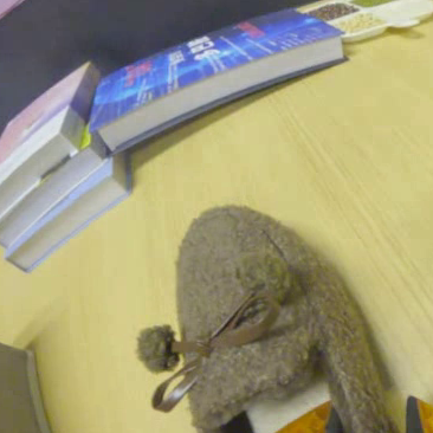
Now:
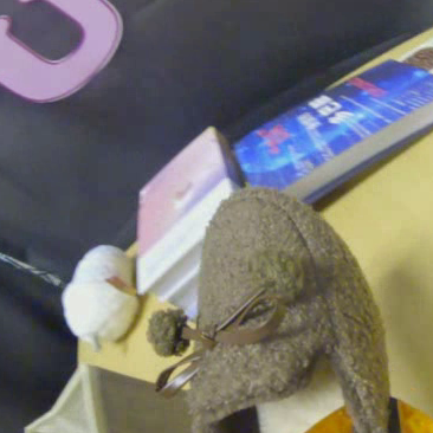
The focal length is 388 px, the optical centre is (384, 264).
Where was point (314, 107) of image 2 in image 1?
[189, 45]
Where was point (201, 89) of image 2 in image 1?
[99, 26]
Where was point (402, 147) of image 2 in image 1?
[263, 90]
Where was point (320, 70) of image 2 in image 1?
[219, 15]
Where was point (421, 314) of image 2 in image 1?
hidden
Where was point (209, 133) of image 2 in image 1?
[84, 67]
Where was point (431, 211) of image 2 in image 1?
[261, 157]
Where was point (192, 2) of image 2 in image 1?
out of view
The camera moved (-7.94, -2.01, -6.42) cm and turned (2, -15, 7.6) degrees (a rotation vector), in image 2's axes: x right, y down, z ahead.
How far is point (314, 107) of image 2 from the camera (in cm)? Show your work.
Same point in image 1: (189, 45)
Lens distortion: too large to triangulate
Estimated depth ≈ 49.5 cm
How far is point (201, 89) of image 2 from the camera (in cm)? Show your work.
Same point in image 1: (99, 26)
Lens distortion: too large to triangulate
Estimated depth ≈ 63.2 cm
